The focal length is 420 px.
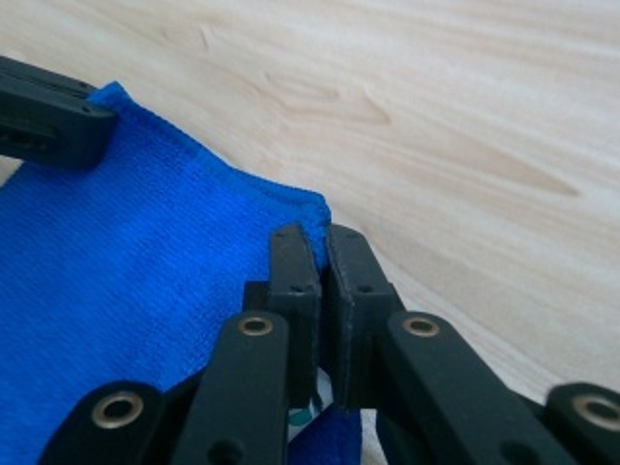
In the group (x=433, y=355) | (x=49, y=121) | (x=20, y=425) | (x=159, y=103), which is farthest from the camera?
(x=159, y=103)

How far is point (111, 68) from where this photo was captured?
202mm

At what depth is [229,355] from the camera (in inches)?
2.44

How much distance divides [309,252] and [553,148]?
4.76 inches

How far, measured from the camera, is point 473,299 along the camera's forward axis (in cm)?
13.5

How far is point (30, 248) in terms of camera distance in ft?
0.425

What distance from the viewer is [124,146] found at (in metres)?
0.144

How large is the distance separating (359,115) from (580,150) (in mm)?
82

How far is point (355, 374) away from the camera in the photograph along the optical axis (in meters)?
0.078

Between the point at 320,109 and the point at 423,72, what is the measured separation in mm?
49

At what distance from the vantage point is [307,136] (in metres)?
0.172

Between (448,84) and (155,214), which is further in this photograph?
(448,84)

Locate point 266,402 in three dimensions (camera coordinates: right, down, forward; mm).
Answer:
(-6, 22, 54)

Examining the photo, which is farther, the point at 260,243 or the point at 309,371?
the point at 260,243

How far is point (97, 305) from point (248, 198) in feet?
0.194

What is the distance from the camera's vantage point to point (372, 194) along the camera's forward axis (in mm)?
157

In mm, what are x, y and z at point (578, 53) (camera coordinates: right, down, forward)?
(114, -77, 188)
